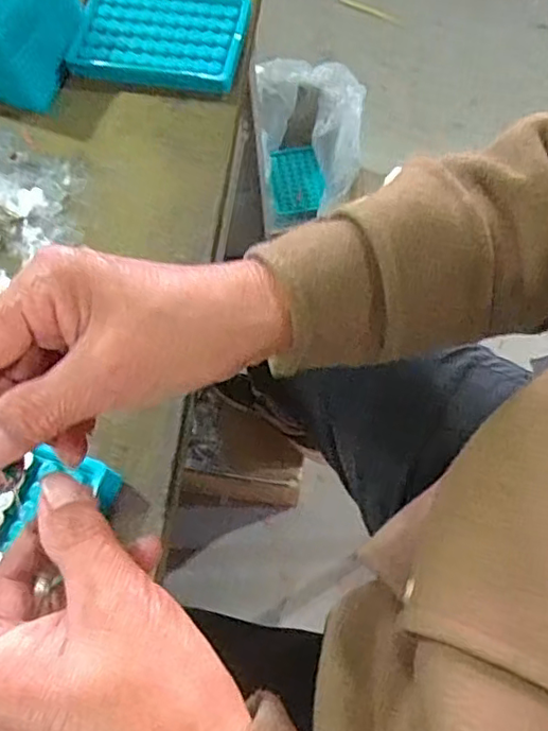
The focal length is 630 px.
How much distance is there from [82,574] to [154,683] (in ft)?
0.146

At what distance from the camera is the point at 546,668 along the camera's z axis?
0.204 meters

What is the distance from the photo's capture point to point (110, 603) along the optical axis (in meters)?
0.207

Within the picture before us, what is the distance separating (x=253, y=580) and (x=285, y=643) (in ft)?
1.657

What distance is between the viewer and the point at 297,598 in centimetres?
104.0

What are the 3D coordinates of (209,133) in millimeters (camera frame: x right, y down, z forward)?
(-49, -178, 484)

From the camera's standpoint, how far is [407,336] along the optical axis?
11.64 inches

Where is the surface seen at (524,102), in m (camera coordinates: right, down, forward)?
(0.558, -0.586, 1.394)

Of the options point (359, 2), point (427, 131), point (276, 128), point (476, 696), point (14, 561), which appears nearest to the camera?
point (476, 696)

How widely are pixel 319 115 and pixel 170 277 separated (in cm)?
87.6

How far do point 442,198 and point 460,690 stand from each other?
0.191 meters

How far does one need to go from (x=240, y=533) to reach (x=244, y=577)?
0.072 metres

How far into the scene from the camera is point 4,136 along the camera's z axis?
0.483 metres

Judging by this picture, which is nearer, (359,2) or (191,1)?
(191,1)

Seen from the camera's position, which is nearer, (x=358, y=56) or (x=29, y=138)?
(x=29, y=138)

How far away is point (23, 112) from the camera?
0.492 metres

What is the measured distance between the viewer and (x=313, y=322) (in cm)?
25.6

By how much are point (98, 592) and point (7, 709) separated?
41 millimetres

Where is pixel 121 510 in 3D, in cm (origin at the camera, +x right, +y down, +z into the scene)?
(-9.0, 8.5, 37.3)

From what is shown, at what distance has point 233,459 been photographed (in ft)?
3.024

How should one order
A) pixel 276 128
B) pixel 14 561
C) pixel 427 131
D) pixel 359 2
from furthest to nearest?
pixel 359 2
pixel 427 131
pixel 276 128
pixel 14 561

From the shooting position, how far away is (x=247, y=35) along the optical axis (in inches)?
20.35

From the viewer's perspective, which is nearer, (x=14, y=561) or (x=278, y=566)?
(x=14, y=561)
